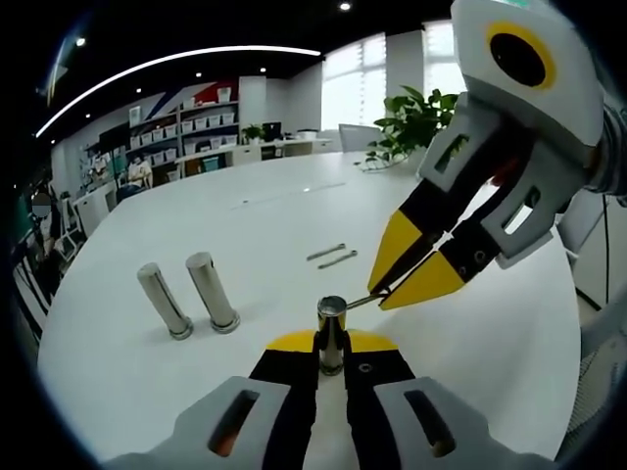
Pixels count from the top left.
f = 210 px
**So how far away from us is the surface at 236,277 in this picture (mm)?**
203 millimeters

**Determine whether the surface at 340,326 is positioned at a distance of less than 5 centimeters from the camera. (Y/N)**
N

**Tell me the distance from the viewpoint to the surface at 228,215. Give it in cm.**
34.6 centimeters

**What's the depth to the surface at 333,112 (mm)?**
3559 millimeters

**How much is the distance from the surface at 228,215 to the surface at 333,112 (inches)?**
160.4 inches

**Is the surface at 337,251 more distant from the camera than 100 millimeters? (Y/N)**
Y

